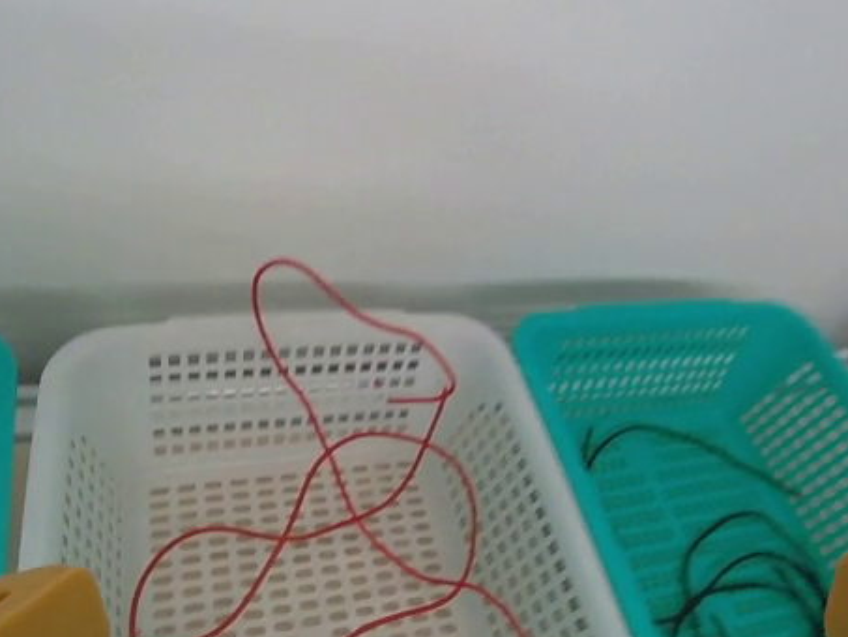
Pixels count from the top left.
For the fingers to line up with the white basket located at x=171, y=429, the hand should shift 17 centimetres to the left.
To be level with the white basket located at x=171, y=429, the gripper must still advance 30 centimetres.
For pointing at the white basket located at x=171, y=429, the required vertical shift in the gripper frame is down.
